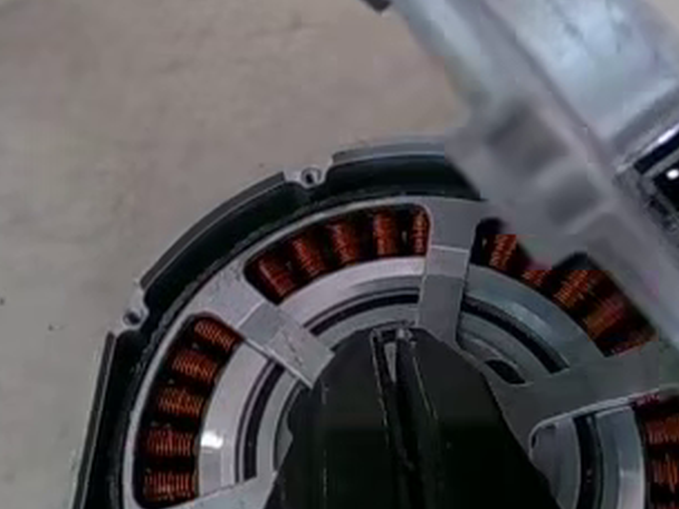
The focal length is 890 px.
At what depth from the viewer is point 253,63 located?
0.172 meters

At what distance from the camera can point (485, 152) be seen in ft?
0.217

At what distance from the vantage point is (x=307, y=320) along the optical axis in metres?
0.114

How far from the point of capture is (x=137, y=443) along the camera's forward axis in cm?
10.7

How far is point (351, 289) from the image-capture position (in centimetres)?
11.4

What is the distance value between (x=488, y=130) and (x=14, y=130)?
4.95 inches

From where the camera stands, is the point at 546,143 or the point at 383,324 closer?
the point at 546,143

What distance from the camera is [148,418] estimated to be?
10.8 cm

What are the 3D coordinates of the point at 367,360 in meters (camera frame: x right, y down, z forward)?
(0.003, 0.011, 0.092)

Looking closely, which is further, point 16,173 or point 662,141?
point 16,173

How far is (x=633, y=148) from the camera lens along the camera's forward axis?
80mm

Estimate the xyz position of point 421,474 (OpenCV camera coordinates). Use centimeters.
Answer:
(0.6, 1.8, 7.2)

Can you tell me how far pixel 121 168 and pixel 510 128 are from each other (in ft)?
0.356

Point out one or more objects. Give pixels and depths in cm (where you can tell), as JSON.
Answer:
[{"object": "lid", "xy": [570, 79]}, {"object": "rotor", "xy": [282, 342], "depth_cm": 11.2}]

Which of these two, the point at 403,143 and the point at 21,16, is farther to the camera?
the point at 21,16

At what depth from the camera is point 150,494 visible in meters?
0.108

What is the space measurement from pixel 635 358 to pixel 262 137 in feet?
0.275

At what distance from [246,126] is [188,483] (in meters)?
0.076
